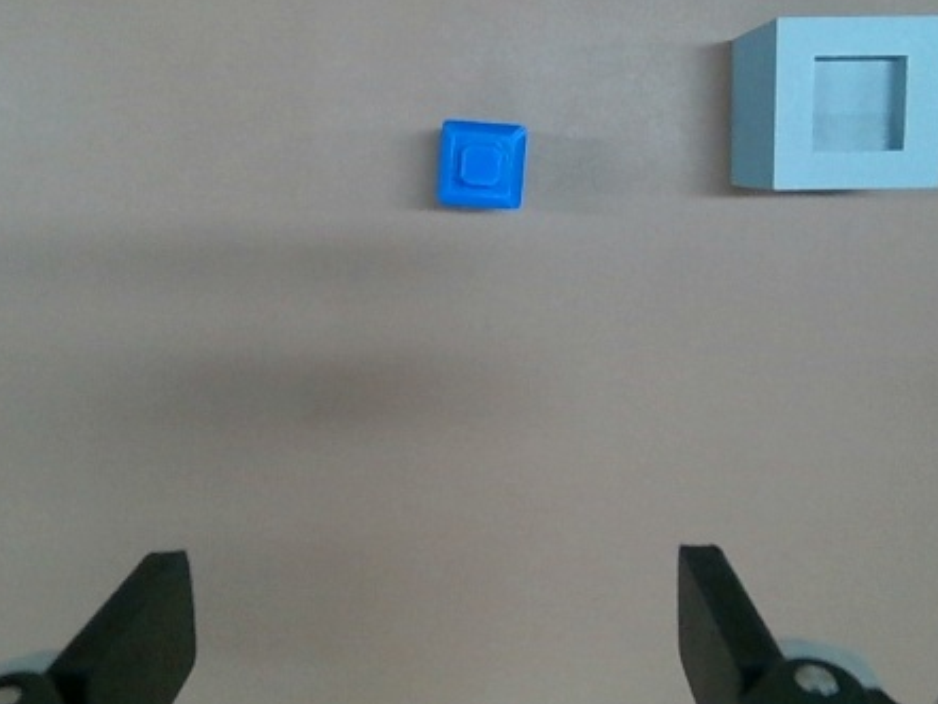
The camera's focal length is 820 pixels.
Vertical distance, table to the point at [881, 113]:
68 mm
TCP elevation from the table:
366 mm
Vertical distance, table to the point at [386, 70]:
0 mm
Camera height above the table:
515 mm
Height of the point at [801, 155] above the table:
77 mm
